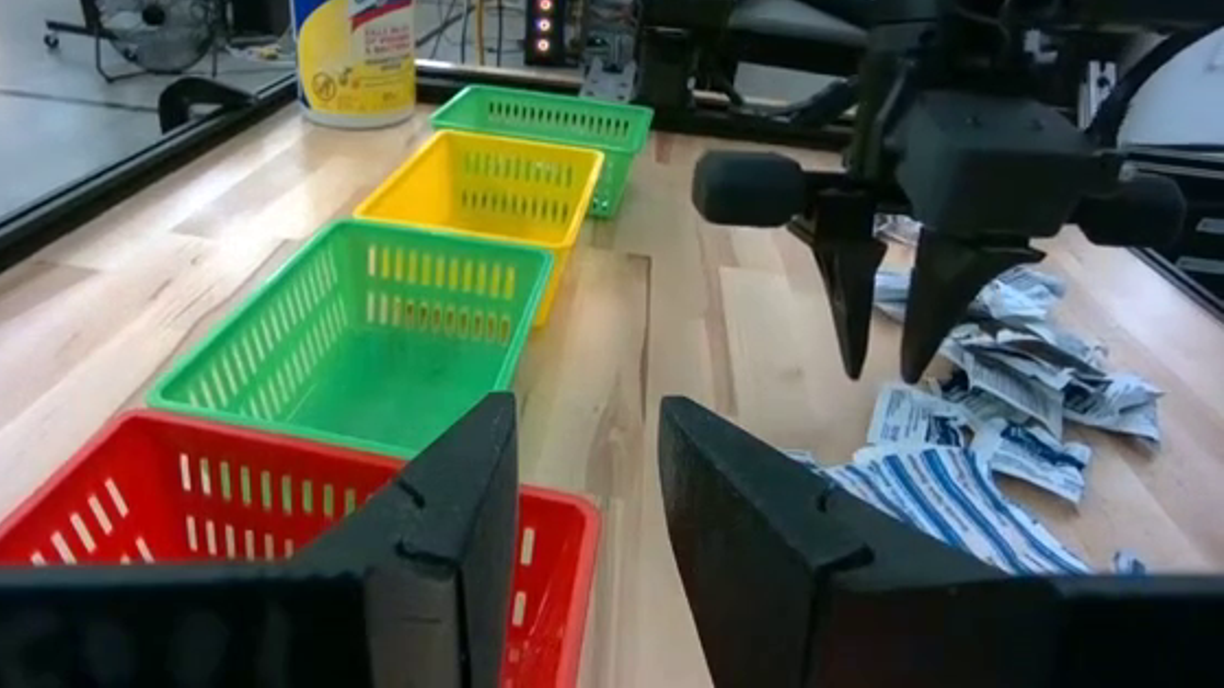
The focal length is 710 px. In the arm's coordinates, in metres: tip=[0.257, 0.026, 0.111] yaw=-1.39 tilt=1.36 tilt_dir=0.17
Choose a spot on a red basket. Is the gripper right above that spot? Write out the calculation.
Red basket: pixel (180, 489)
Spot straight below the gripper: below the picture
Gap right in the picture ≈ -0.119 m
Gap up in the picture ≈ 0.082 m
Picture right, in the arm's axes = (cos(yaw), sin(yaw)) = (cos(-1.39), sin(-1.39)) = (0.180, -0.984)
Picture up, in the arm's axes = (-sin(yaw), cos(yaw)) = (0.984, 0.180)
Move = gap right · picture right + gap up · picture up = -0.119 · (0.180, -0.984) + 0.082 · (0.984, 0.180) = (0.059, 0.132) m
Target = tip + move = (0.257, 0.026) + (0.059, 0.132) = (0.316, 0.158) m
Distance to move = √(0.059² + 0.132²) = 0.145 m
Lined up (within 0.02 m)? 0.145 ≥ 0.02, so no
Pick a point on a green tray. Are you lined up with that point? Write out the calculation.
Green tray: pixel (371, 345)
Spot straight below the gripper: below the picture
Gap right in the picture ≈ -0.083 m
Gap up in the picture ≈ 0.213 m
Picture right, in the arm's axes = (cos(yaw), sin(yaw)) = (cos(-1.39), sin(-1.39)) = (0.180, -0.984)
Picture up, in the arm's axes = (-sin(yaw), cos(yaw)) = (0.984, 0.180)
Move = gap right · picture right + gap up · picture up = -0.083 · (0.180, -0.984) + 0.213 · (0.984, 0.180) = (0.195, 0.120) m
Target = tip + move = (0.257, 0.026) + (0.195, 0.120) = (0.452, 0.146) m
Distance to move = √(0.195² + 0.120²) = 0.229 m
Lined up (within 0.02 m)? 0.229 ≥ 0.02, so no
